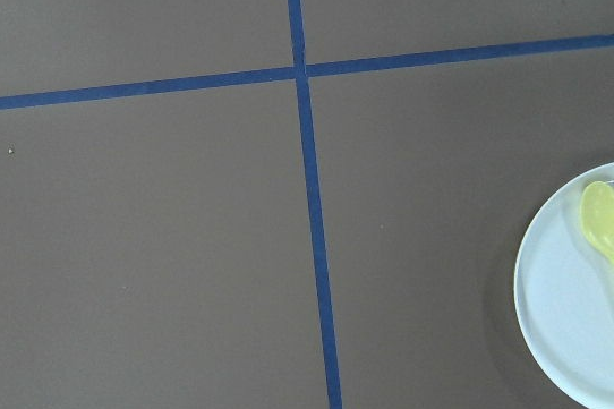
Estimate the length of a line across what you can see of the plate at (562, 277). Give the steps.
Actual span: about 15.1 cm
Opposite edges: (564, 185), (564, 392)
Span in the image = 392 - 185 = 207 px
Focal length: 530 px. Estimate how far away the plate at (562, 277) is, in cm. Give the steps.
Depth = focal length * actual span / span in the image = 530 * 15.1 / 207 = 38.7 cm
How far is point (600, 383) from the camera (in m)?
0.38
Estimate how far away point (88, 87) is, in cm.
41.2
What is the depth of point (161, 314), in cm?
40.0
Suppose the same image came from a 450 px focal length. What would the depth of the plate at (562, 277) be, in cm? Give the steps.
Depth = focal length * actual span / span in the image = 450 * 15.1 / 207 = 32.8 cm
